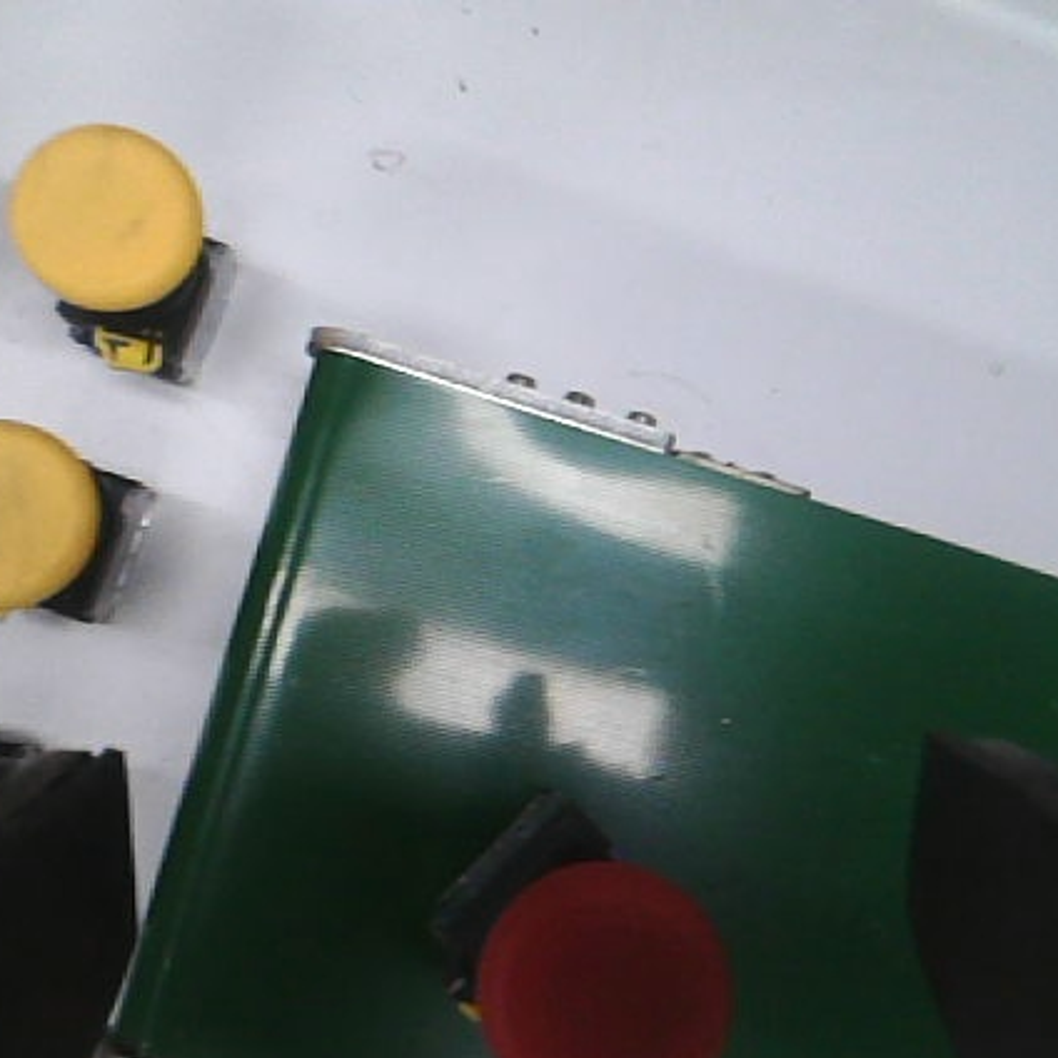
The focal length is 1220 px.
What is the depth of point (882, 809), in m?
0.266
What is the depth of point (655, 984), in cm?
18.0
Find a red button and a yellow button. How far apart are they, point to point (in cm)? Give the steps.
Red button: pixel (602, 974), depth ~ 18.0 cm
Yellow button: pixel (108, 223), depth ~ 24.9 cm
Offset in the image plane ~ 16.0 cm
Depth offset = 24.9 - 18.0 = 6.9 cm
Straight-line distance = sqrt(offset in the image plane**2 + depth offset**2) = sqrt(16.0**2 + 6.9**2) = 17.4 cm
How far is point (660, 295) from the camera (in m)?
0.339
